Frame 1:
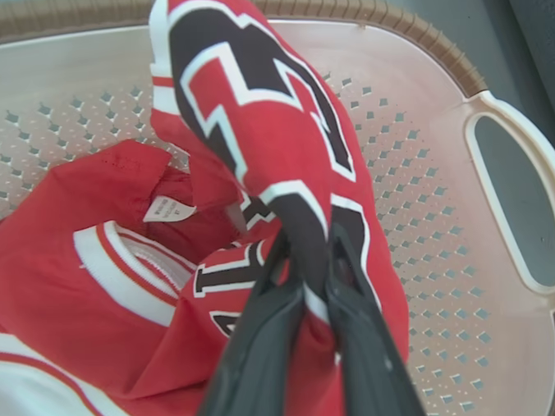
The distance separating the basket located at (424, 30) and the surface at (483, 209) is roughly 3.8 in.
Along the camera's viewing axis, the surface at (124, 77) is 7.2 in out.
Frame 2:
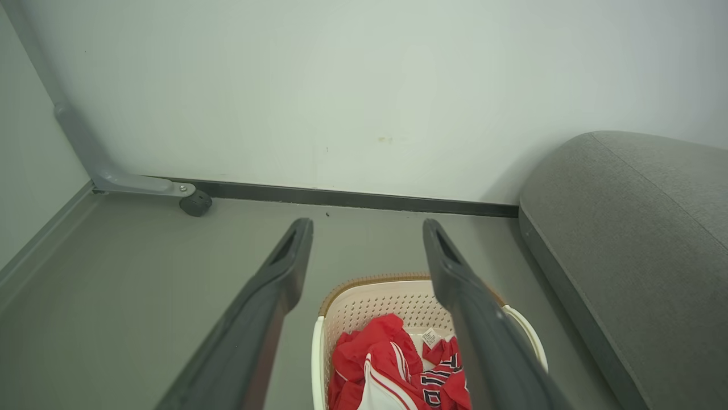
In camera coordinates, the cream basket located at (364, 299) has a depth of 17.2 in.
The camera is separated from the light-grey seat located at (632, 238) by 17.0 in.
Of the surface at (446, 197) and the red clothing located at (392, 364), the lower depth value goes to the red clothing located at (392, 364).
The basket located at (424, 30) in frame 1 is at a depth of 7.4 in.
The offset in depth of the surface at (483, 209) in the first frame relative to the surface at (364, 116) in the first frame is -1.3 in.
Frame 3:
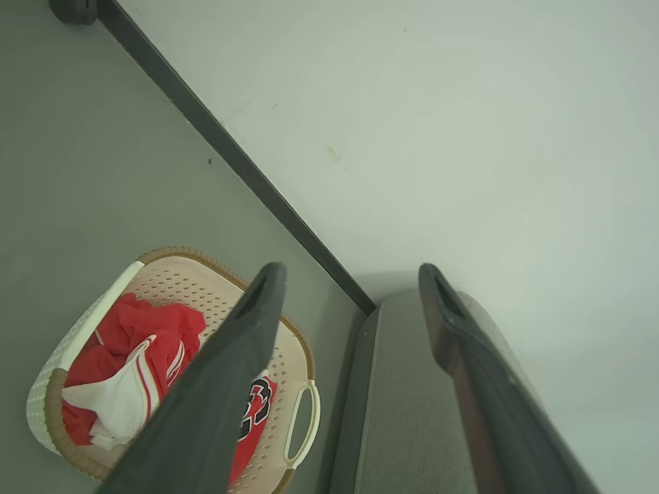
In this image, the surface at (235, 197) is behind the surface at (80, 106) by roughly 7.5 in.
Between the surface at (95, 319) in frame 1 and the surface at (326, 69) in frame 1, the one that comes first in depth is the surface at (95, 319) in frame 1.
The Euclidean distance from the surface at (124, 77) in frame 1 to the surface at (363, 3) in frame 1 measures 4.4 in.
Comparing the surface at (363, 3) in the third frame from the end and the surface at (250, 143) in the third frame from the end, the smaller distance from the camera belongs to the surface at (250, 143) in the third frame from the end.
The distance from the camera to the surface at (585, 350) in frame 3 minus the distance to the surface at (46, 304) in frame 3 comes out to 17.0 in.
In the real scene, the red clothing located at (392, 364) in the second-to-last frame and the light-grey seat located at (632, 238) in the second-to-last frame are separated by 17.0 in, point to point.
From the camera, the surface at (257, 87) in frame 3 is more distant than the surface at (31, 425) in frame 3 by 10.8 in.
